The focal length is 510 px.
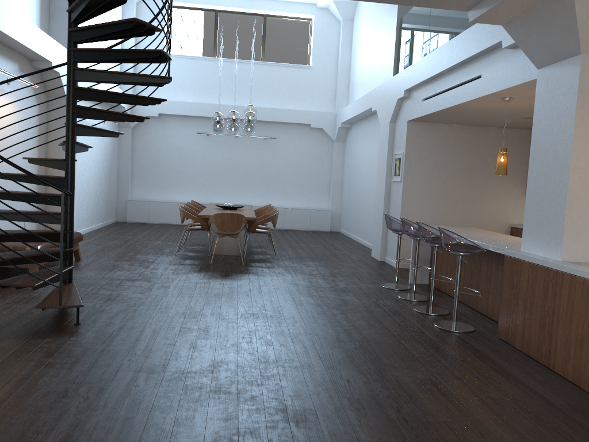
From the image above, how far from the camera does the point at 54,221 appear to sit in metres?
5.28

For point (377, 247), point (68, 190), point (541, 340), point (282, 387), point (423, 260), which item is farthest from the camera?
point (377, 247)

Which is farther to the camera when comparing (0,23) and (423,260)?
(423,260)

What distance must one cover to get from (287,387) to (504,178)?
6.80 meters

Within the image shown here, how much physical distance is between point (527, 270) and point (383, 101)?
590 cm

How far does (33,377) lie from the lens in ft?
11.1

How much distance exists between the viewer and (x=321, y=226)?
1439 centimetres

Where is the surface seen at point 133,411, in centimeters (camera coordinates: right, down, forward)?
(-94, 112, 299)

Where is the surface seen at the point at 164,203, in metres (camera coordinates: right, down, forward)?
(-3.52, -0.48, 13.86)

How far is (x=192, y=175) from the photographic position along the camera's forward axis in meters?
14.3

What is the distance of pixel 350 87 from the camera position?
14171 millimetres

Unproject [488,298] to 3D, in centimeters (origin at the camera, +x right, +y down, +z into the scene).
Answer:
(217, 87, 571)

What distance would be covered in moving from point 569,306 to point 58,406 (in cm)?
363

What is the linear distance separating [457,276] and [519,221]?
14.7 ft

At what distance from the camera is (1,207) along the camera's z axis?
7.04 m

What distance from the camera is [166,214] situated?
547 inches

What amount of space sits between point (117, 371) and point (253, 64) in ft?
39.3

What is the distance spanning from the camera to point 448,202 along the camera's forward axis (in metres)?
8.78

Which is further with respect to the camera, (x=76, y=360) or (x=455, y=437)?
(x=76, y=360)

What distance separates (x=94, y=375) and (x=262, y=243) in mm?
7650

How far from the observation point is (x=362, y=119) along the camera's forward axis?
41.3ft

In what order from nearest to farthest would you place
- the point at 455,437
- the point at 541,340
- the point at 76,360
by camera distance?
the point at 455,437, the point at 76,360, the point at 541,340

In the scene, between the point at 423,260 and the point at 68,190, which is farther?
the point at 423,260
